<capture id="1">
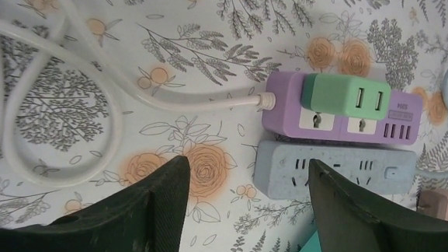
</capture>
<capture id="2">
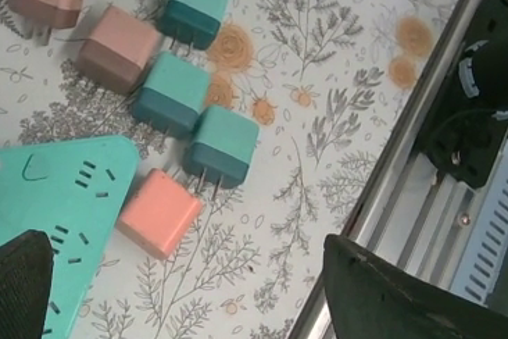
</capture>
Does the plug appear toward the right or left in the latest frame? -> Left.
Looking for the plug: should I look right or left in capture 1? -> Right.
